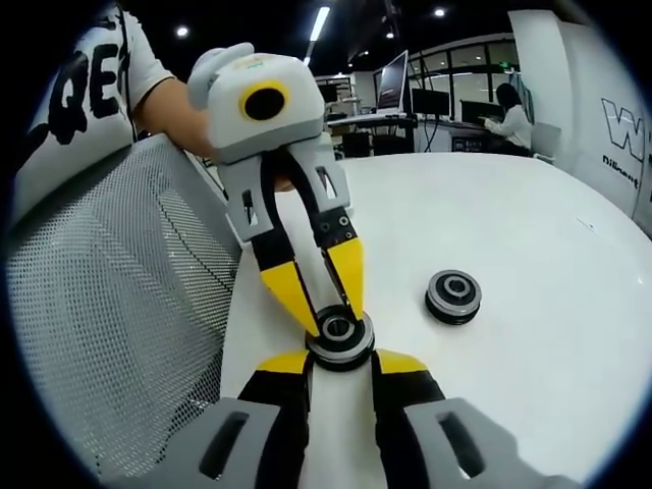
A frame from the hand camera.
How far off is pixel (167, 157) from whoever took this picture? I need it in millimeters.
~182 millimeters
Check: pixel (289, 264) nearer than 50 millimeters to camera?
no
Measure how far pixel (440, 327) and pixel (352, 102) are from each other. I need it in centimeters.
~401.8 centimeters
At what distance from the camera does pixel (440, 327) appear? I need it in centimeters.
~13.3 centimeters
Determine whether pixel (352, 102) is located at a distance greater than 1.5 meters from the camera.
yes
